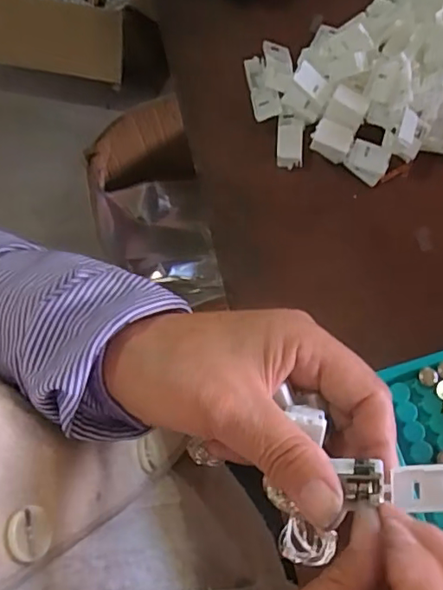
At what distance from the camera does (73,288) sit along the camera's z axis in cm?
25.4

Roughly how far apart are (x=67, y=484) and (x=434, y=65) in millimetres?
351

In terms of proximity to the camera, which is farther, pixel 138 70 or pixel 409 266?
pixel 138 70

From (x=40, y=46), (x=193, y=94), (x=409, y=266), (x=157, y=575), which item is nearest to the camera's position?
(x=157, y=575)

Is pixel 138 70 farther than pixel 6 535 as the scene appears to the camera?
Yes

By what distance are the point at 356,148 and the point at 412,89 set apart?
0.168ft

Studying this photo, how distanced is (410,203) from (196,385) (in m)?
0.233

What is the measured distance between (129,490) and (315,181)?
23.8cm

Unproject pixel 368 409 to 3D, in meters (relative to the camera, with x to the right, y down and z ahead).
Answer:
(0.062, 0.049, 0.219)

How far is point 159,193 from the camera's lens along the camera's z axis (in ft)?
3.542

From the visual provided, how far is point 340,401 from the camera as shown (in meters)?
0.227

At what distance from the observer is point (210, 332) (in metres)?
0.234

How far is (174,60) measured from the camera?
43.2 centimetres

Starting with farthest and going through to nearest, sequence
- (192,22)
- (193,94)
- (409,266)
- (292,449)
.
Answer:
1. (192,22)
2. (193,94)
3. (409,266)
4. (292,449)

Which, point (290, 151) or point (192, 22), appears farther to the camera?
point (192, 22)

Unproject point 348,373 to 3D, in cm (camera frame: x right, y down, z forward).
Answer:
(5.5, 3.4, 22.4)

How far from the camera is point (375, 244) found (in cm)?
36.3

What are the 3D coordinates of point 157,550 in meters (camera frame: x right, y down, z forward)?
(-0.036, 0.150, 0.313)

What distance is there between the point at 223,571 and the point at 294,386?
0.574 feet

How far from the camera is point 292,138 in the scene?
0.392 meters

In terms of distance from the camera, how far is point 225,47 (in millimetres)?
434

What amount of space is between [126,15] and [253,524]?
120.6 centimetres

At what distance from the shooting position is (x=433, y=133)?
37.9 cm
